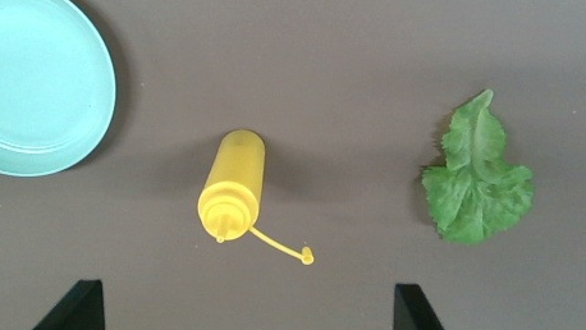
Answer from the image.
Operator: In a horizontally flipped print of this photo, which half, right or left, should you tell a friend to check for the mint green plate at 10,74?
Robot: right
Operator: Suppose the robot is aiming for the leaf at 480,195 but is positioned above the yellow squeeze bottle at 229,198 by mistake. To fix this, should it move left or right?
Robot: right
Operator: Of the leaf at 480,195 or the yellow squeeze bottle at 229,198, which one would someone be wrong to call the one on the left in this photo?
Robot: the leaf
